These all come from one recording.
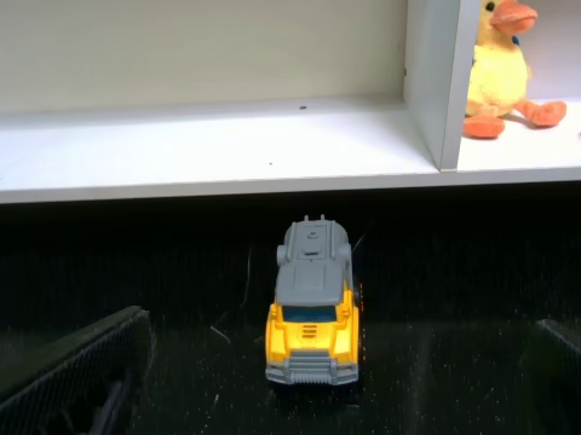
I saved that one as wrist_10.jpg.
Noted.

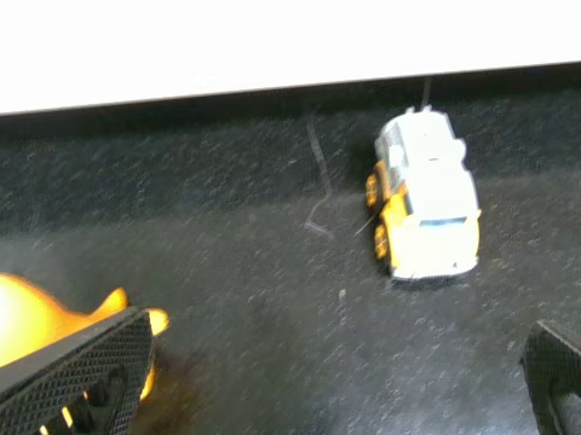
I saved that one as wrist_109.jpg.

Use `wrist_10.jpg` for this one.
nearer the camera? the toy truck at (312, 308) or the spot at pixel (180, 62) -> the toy truck at (312, 308)
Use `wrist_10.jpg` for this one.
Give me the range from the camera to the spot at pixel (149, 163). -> 13.5 inches
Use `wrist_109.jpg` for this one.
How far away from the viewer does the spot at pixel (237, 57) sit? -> 9.7 inches
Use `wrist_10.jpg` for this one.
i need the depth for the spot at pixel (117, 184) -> 12.5 inches
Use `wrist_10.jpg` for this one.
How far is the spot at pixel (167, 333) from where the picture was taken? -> 12.0 inches
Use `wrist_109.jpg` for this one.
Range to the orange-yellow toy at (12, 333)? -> 6.2 inches
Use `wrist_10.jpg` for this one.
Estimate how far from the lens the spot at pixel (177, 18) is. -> 16.5 inches
